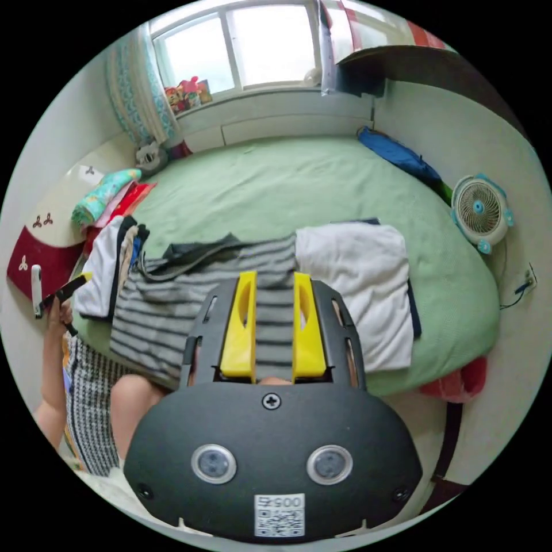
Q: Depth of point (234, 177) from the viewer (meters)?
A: ~0.684 meters
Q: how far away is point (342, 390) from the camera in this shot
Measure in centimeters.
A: ~4.6 centimeters
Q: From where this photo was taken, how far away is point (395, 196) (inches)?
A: ~18.9 inches
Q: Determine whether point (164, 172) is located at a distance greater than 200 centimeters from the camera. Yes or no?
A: No
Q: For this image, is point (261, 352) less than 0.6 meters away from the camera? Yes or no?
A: Yes
